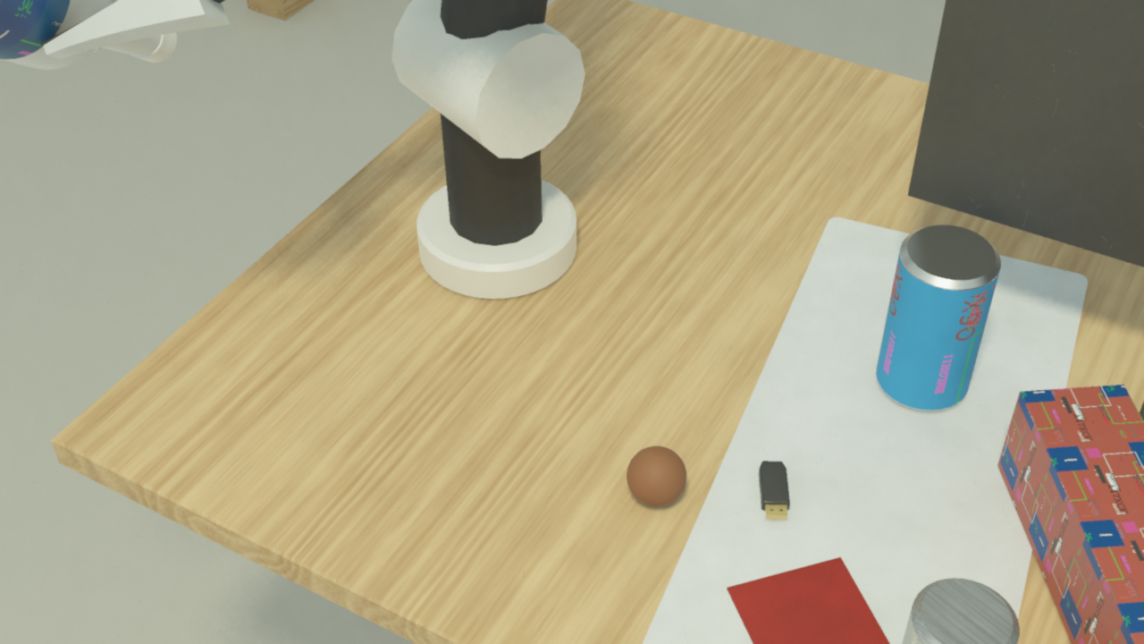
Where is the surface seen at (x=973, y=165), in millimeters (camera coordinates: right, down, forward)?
(271, -105, 926)

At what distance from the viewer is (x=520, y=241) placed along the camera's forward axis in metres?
1.06

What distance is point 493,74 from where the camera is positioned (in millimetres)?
929

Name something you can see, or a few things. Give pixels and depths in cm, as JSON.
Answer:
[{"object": "can", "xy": [937, 317], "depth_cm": 90.8}]

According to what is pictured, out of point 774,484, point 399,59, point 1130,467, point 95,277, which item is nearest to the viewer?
point 1130,467

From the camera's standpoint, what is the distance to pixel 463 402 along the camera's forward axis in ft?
3.23

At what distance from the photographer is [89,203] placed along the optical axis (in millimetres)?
2454

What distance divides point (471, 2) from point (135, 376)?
0.37m

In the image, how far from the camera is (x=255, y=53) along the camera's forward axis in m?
2.82

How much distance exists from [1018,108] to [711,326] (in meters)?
0.28

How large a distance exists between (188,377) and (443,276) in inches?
8.09

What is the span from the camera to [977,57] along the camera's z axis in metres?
0.88

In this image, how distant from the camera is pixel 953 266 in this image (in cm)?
90.0

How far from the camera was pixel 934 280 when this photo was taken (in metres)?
0.89

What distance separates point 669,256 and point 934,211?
0.23m

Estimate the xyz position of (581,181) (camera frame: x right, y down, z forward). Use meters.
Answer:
(0.008, -0.121, 1.179)

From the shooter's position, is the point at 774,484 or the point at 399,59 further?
the point at 399,59

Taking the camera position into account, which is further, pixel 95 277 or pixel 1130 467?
pixel 95 277
